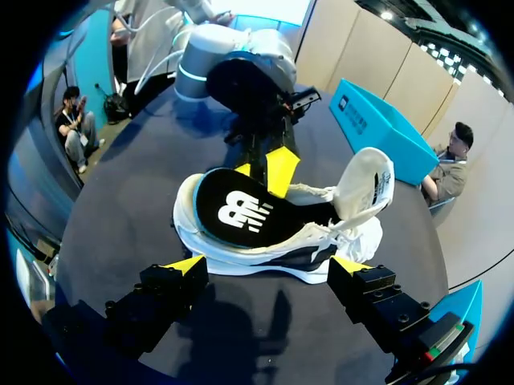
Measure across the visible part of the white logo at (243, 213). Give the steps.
Physical size ≈ 2.7 cm
Opposite edges: (237, 227), (251, 197)
Size in the image = sqrt((251 - 237)^2 + (227 - 197)^2) = 33 px
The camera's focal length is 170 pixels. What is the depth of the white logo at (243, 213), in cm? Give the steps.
Distance = focal length * physical size / size in the image = 170 * 2.7 / 33 = 13.9 cm
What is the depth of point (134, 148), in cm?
27.2
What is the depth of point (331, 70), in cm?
156.1
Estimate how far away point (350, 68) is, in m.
1.472
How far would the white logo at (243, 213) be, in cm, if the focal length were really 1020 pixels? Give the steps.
Distance = focal length * physical size / size in the image = 1020 * 2.7 / 33 = 83.5 cm
